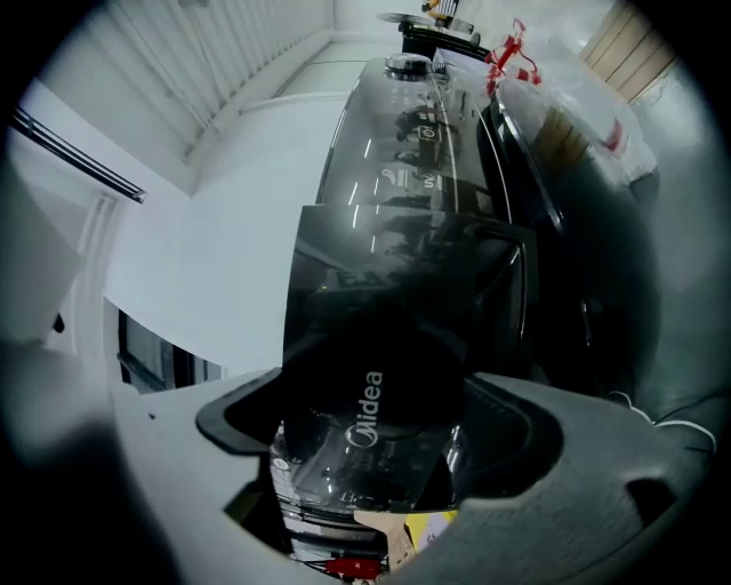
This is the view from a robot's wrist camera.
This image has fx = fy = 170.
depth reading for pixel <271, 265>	0.92m
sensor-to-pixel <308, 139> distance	1.06m
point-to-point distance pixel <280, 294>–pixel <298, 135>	1.28m
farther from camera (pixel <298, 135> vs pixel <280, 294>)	pixel <298, 135>
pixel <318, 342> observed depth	0.09m
